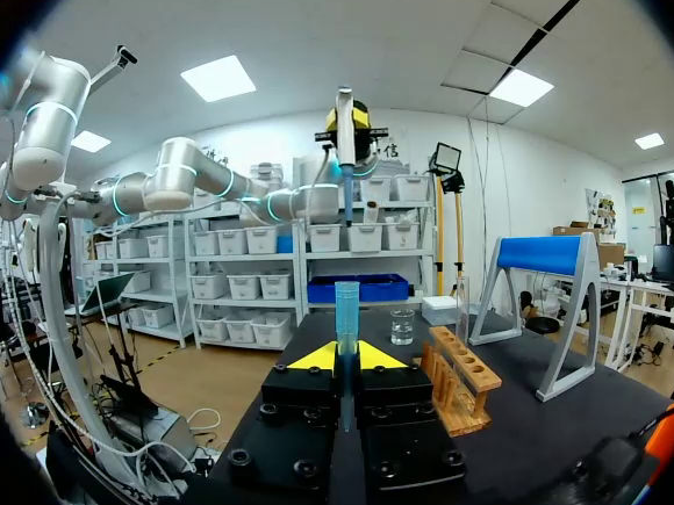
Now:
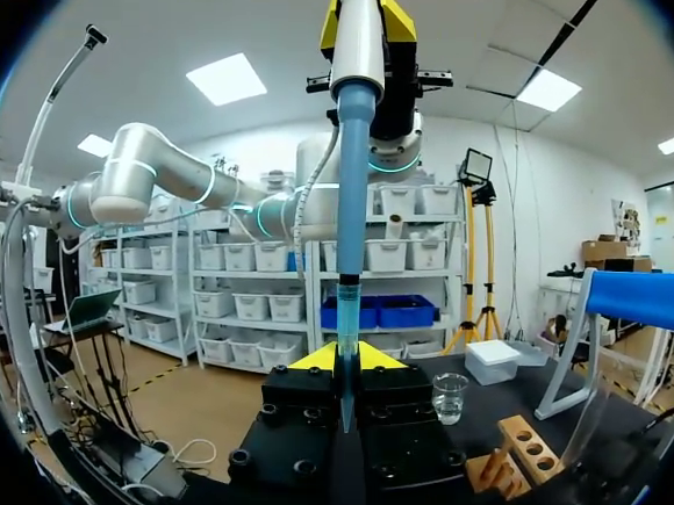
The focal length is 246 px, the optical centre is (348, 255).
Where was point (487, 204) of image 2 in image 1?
[457, 192]
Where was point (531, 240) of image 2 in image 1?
[501, 225]
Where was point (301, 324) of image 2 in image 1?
[290, 301]
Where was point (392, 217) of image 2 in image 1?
[369, 204]
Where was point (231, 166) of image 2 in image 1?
[221, 158]
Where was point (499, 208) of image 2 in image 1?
[469, 194]
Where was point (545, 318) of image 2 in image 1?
[515, 296]
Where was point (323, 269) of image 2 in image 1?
[309, 251]
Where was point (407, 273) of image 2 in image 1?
[383, 253]
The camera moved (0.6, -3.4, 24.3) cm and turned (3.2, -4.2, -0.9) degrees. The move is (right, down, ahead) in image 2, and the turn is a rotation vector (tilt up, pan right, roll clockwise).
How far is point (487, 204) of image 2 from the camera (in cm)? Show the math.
In image 1: (457, 192)
Lens distortion: too large to triangulate
Estimated depth ≈ 181.6 cm
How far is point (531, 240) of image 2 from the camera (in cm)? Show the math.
In image 1: (501, 225)
Lens distortion: too large to triangulate
Estimated depth ≈ 219.6 cm
